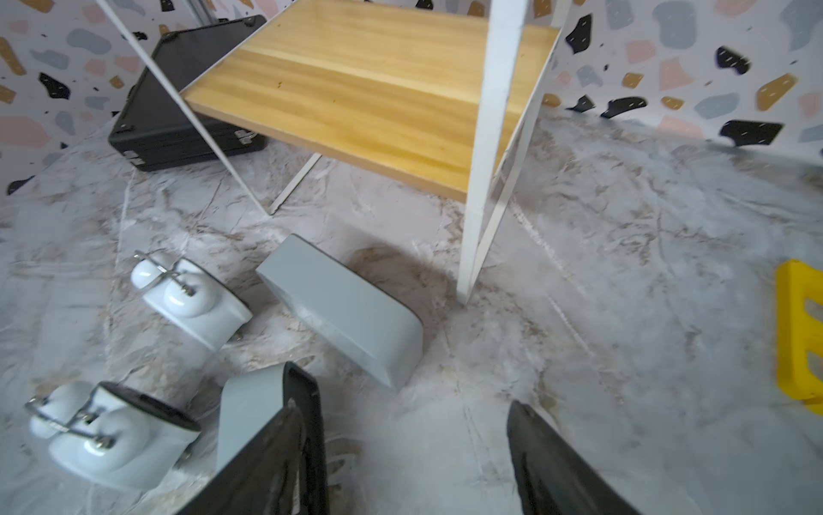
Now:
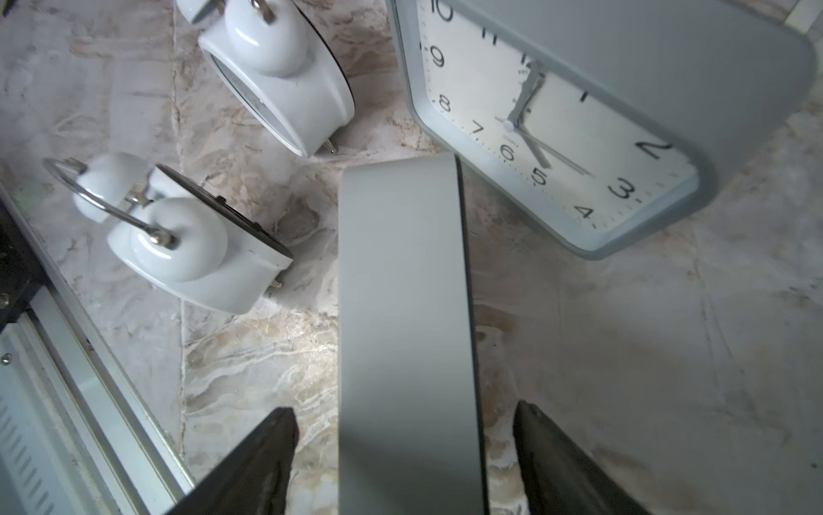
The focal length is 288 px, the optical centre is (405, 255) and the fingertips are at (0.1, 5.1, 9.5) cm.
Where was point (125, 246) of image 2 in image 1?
[67, 453]
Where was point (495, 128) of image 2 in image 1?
[333, 326]
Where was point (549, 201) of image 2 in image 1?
[369, 362]
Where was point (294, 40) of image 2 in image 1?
[207, 298]
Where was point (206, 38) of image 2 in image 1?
[146, 296]
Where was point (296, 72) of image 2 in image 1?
[208, 310]
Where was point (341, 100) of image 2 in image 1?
[240, 314]
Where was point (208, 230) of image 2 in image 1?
[136, 428]
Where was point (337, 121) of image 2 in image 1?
[239, 323]
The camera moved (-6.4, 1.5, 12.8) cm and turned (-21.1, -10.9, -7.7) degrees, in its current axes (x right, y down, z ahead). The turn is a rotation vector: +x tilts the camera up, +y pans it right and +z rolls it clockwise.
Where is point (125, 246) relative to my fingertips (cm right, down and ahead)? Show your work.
Same point in image 1: (67, 453)
Lens distortion: small
Corrected for the turn = (67, 453) rotated by (21.1, 10.9, 7.7) degrees = (193, 276)
Parallax in x = 193 - 125 = 68 px
Pixels from centre = 193 - 405 = -212 px
Depth = (focal length * move right - pixels from centre * move ahead) / parallax = (288 * (-6.4) - (-212) * 12.8) / 68 = (-1843.2 - (-2713.6)) / 68 = 870.4 / 68 = 12.8 cm
Right of the camera = (x - centre x) * depth / focal length = (125 - 405) * 12.8 / 288 = -12.4 cm
Down from the camera = (y - centre y) * depth / focal length = (246 - 255) * 12.8 / 288 = -0.4 cm
From the fingertips = (right, down, depth) - fingertips = (-12.4, -0.4, 12.8) - (0.1, 5.1, 9.5) = (-12.5, -5.5, 3.3) cm
Between the fingers? no
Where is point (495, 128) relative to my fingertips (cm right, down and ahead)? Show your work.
Same point in image 1: (333, 326)
Lens distortion: small
Corrected for the turn = (333, 326) rotated by (21.1, 10.9, 7.7) degrees = (389, 212)
Parallax in x = 389 - 495 = -106 px
Pixels from centre = 389 - 405 = -16 px
Depth = (focal length * move right - pixels from centre * move ahead) / parallax = (288 * (-6.4) - (-16) * 12.8) / (-106) = (-1843.2 - (-204.8)) / (-106) = -1638.4 / (-106) = 15.5 cm
Right of the camera ~ 4.8 cm
Down from the camera ~ -6.4 cm
From the fingertips = (right, down, depth) - fingertips = (4.8, -6.4, 15.5) - (0.1, 5.1, 9.5) = (4.7, -11.5, 6.0) cm
Between the fingers? no
